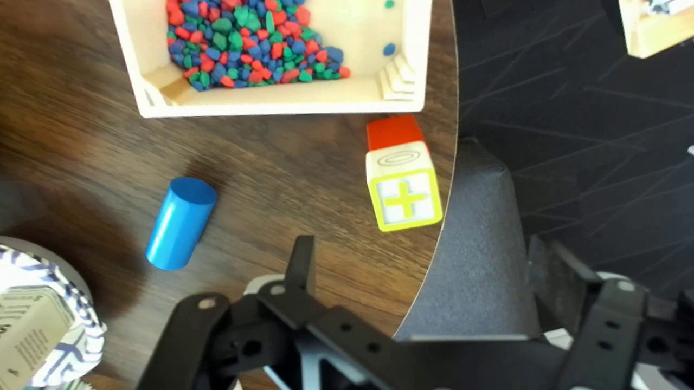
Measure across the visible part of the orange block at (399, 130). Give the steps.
Actual span ~ 3.1 cm
Endpoints: (367, 136), (419, 127)
Apparent span = sqrt((419 - 367)**2 + (136 - 127)**2) = 53 px
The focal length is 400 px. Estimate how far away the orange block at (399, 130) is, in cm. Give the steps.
Distance = focal length * actual span / apparent span = 400 * 3.1 / 53 = 23.4 cm
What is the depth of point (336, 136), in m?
0.257
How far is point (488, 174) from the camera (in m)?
1.060
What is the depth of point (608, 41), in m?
1.212
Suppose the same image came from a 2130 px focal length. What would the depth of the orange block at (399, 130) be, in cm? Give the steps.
Distance = focal length * actual span / apparent span = 2130 * 3.1 / 53 = 124.6 cm
